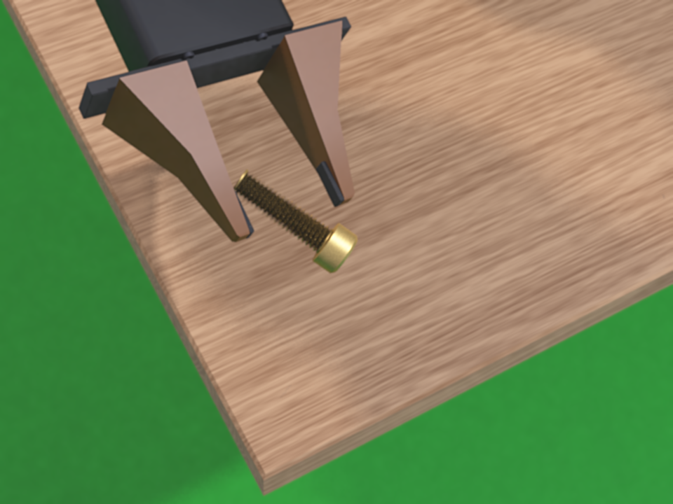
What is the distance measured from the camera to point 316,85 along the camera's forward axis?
17.54 inches

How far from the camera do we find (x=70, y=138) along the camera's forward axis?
1579mm

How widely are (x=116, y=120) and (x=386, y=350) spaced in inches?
7.56

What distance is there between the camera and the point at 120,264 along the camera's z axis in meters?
1.49

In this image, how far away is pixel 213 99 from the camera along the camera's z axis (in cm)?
61.7

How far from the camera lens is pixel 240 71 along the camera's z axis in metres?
0.46

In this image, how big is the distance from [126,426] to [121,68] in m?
0.83

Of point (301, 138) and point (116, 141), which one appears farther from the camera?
point (116, 141)

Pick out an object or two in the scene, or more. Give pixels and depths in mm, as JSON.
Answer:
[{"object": "bolt", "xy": [300, 223], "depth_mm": 432}]

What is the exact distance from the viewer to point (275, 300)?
1.834ft

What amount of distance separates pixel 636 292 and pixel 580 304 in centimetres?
3.7

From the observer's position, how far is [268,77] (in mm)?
465

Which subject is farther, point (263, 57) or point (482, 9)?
point (482, 9)

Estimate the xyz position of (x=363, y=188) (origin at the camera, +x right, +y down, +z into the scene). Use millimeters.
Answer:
(15, -35, 595)

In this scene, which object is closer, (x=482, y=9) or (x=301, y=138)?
(x=301, y=138)

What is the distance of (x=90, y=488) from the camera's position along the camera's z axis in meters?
1.34

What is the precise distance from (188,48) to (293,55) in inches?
1.69

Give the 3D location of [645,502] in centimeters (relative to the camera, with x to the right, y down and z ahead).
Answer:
(38.7, 31.4, 137.1)
